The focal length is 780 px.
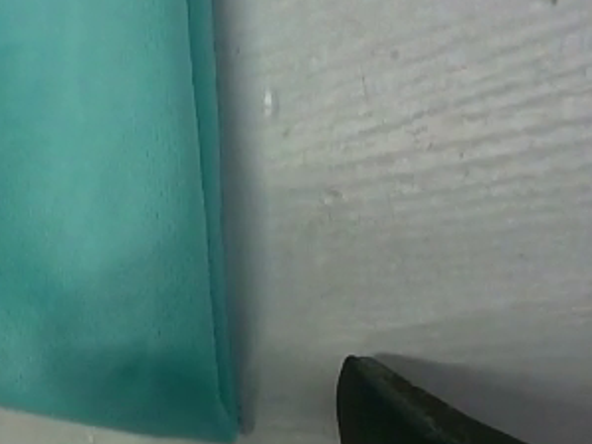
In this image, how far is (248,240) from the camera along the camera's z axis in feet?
0.53

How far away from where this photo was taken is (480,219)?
0.14 metres

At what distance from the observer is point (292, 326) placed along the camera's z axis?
15.8 cm

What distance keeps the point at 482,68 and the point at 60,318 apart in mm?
96

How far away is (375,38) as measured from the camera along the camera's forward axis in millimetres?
147

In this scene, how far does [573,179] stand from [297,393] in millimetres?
65

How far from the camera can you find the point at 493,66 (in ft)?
0.45

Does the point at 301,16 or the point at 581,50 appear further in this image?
the point at 301,16

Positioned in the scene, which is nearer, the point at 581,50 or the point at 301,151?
the point at 581,50

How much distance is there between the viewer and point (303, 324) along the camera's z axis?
15.7 cm

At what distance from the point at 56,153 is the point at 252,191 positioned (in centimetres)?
4.3

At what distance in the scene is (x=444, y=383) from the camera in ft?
0.47

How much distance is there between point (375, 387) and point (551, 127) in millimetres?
50

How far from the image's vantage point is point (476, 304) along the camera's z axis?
5.55 inches

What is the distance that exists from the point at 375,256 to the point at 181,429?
56 mm

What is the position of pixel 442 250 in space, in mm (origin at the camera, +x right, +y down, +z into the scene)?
(25, 5, 143)

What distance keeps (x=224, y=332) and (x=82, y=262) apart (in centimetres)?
3.3

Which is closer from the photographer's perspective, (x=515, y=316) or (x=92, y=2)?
(x=515, y=316)

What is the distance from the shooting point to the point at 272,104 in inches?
6.20

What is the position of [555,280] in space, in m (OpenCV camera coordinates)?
(0.042, 0.010, 0.135)

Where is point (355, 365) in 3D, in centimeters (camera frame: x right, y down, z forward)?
(1.0, 2.5, 14.0)
